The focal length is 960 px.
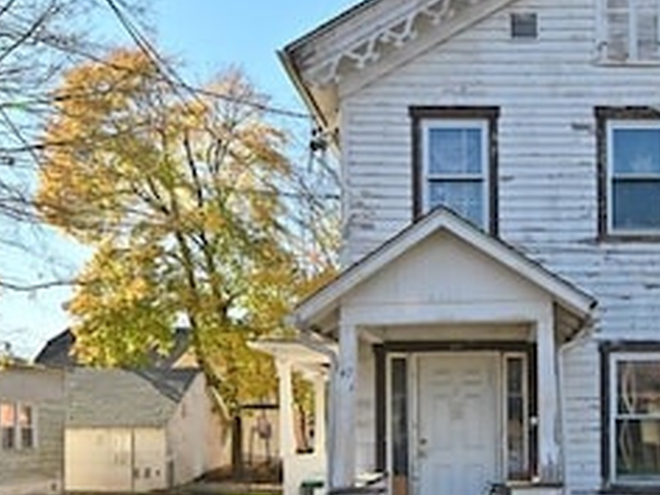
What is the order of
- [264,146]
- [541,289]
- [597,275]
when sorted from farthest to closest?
[264,146]
[597,275]
[541,289]

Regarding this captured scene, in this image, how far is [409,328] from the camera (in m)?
10.8

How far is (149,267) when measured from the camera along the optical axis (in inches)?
1250

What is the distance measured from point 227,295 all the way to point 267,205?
302 centimetres

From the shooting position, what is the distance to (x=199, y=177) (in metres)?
31.7

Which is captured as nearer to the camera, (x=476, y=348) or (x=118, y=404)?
(x=476, y=348)

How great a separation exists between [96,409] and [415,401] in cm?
2601

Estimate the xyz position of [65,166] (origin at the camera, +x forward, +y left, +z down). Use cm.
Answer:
(1909, 461, -138)

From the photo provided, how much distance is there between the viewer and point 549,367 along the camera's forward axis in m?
8.96

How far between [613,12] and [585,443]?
16.6ft

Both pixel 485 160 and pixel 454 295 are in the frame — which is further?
pixel 485 160

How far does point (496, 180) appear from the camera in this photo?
438 inches

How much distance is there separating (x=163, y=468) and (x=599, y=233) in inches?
1056

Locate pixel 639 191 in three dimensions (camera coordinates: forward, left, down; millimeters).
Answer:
(10901, -3595, -690)

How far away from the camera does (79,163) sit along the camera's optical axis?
21.0 meters

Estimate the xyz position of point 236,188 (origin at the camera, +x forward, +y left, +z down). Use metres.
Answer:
(31.13, 2.70, -1.72)

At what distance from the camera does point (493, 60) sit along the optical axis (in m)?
11.4

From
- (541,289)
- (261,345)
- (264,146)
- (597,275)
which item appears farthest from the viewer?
(264,146)

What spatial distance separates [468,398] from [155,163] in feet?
44.6

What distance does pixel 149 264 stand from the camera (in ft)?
104

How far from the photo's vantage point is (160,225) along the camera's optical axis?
1186 inches

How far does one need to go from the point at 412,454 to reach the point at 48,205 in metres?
9.00

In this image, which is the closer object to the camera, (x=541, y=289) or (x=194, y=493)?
(x=541, y=289)
